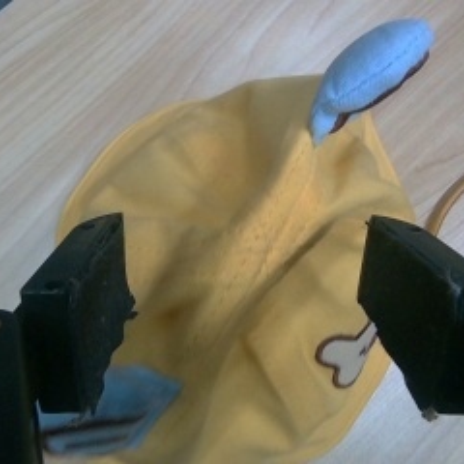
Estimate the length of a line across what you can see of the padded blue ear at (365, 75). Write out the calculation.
Actual size ≈ 1.6 cm
Opposite edges: (346, 48), (382, 99)
Apparent size = sqrt((382 - 346)^2 + (99 - 48)^2) = 62 px
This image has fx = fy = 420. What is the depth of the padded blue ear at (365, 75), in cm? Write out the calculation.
Distance = focal length * actual size / apparent size = 420 * 1.6 / 62 = 10.8 cm
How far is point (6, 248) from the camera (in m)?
0.244
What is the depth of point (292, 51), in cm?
25.6
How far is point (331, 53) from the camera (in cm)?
25.4
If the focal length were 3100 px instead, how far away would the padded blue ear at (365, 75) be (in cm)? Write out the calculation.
Distance = focal length * actual size / apparent size = 3100 * 1.6 / 62 = 80.0 cm
